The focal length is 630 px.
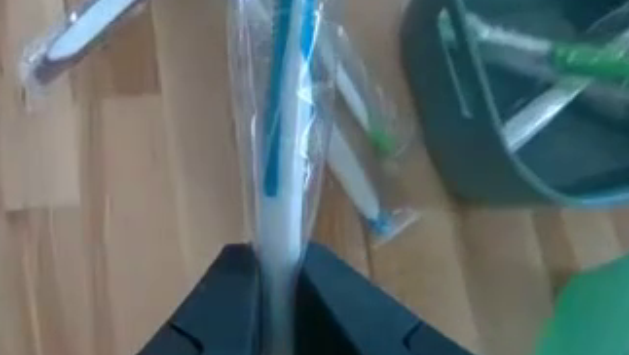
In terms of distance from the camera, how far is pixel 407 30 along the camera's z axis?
326 mm

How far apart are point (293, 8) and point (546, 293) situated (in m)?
0.27

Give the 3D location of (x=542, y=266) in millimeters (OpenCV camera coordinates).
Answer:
(111, 44, 334)

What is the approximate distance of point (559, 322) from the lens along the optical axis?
32.5 cm

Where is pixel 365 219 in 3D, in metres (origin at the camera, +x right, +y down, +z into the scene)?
(0.023, 0.020, 0.313)

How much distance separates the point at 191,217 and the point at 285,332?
0.20 m

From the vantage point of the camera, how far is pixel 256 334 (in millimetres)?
75

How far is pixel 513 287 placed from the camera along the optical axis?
327 mm

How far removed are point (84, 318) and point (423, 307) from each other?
0.519ft

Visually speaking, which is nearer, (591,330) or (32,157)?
(32,157)

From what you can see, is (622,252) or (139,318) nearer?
(139,318)

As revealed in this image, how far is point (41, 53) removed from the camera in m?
0.29

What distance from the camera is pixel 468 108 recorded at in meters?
0.28

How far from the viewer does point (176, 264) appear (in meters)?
0.29

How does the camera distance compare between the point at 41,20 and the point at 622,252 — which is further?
the point at 622,252

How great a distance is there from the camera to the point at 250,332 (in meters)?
0.07

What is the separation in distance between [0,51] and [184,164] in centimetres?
10.5
